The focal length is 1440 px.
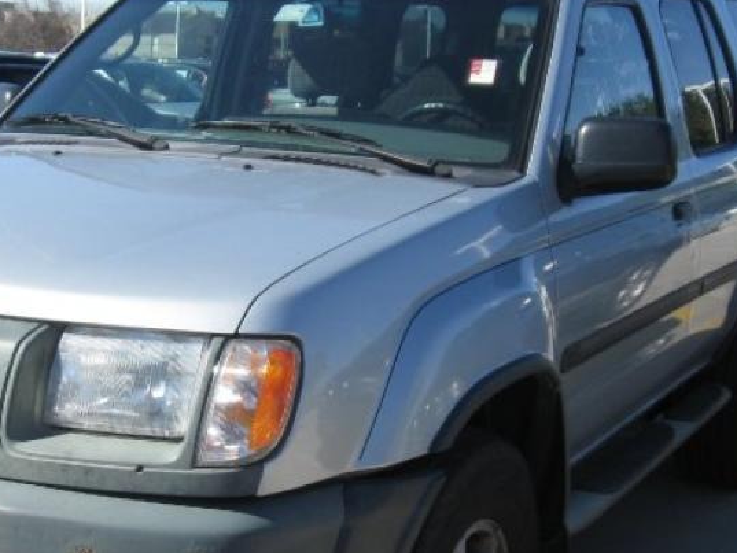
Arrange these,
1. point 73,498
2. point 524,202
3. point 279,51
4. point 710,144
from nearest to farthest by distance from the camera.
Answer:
point 73,498
point 524,202
point 279,51
point 710,144

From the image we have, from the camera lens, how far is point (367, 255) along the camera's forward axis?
3.01 metres

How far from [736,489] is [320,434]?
12.7 feet

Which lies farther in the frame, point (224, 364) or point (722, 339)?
point (722, 339)

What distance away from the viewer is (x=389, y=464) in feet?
9.50

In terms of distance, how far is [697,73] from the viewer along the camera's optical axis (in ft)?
17.6

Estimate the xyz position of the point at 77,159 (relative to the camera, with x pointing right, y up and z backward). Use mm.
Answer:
(-801, 322, -3941)

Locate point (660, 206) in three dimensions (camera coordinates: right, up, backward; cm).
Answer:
(91, 22, -462)

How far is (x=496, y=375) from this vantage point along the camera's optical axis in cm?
328

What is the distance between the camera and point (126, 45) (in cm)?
465

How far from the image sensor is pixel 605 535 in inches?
218

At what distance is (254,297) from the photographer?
2.75 m

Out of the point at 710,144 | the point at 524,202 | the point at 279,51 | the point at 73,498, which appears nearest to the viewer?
the point at 73,498

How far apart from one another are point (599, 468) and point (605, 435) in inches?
4.1

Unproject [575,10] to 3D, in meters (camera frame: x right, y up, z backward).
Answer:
(0.59, 0.76, -4.24)

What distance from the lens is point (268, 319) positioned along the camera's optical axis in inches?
107

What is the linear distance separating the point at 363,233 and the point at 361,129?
3.15 feet

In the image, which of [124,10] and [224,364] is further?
[124,10]

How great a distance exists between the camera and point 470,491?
313cm

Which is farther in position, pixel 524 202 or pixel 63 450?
pixel 524 202

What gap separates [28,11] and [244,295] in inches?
537

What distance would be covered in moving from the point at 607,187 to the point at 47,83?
186cm

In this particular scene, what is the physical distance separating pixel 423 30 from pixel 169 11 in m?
0.95
